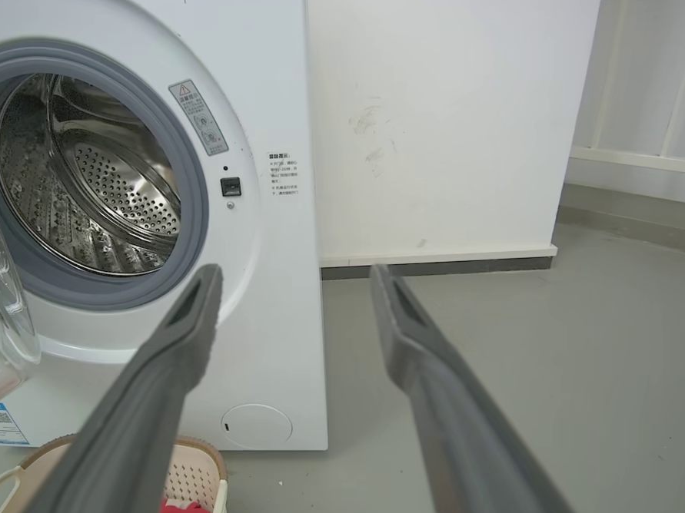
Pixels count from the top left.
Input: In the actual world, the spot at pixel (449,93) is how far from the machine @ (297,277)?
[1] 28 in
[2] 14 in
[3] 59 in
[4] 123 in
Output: 1
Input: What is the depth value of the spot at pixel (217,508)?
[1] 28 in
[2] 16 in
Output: 2
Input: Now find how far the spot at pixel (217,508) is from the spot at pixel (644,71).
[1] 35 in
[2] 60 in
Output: 2
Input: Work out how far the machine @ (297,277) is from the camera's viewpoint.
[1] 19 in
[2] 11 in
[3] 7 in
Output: 1
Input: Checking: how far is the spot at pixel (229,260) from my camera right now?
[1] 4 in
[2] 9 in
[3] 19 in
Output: 3
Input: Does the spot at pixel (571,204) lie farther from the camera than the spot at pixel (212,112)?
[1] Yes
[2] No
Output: 1
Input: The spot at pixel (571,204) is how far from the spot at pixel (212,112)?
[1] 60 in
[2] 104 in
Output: 1
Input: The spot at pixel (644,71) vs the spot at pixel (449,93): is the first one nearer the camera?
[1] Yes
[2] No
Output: 2
